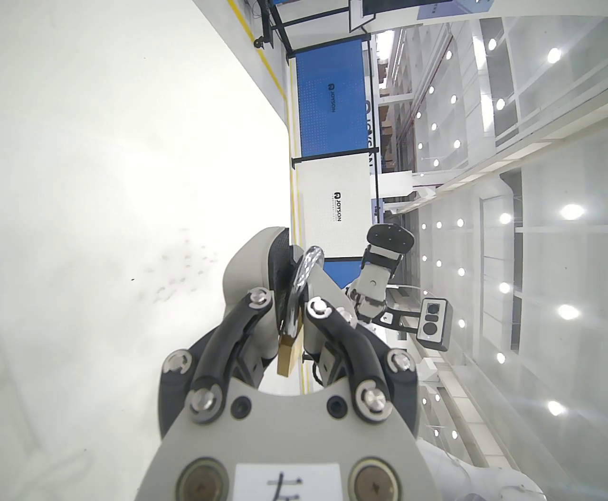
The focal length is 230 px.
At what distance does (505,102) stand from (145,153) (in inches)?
247.45

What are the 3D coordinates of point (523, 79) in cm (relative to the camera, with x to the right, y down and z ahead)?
(398.6, -299.7, 348.9)

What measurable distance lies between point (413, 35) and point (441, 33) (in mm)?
1027

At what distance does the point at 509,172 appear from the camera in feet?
14.28

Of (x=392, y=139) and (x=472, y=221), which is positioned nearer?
(x=472, y=221)

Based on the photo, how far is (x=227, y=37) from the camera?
1543mm

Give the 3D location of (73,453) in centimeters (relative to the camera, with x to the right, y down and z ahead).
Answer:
(-15.5, 14.1, 13.8)

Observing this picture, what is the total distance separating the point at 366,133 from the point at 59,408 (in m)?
3.40

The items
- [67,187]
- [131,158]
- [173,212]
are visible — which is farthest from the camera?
[173,212]

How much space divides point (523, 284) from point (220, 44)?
5729 millimetres

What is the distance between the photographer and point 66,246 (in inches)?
5.49

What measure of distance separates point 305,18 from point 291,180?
1.74m

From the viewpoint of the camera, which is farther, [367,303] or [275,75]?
[275,75]

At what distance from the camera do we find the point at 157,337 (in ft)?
0.70

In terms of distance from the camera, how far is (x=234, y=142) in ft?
1.15

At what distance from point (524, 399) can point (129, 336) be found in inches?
241.78

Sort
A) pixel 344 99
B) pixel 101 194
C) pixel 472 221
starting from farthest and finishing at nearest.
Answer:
1. pixel 472 221
2. pixel 344 99
3. pixel 101 194

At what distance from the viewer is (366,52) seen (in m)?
2.78

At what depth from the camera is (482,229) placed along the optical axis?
16.291 feet

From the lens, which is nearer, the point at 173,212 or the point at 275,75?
the point at 173,212

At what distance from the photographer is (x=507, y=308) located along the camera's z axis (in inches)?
170.76

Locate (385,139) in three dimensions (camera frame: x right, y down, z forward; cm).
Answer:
(282.2, -349.4, 694.5)

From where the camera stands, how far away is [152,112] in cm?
20.1
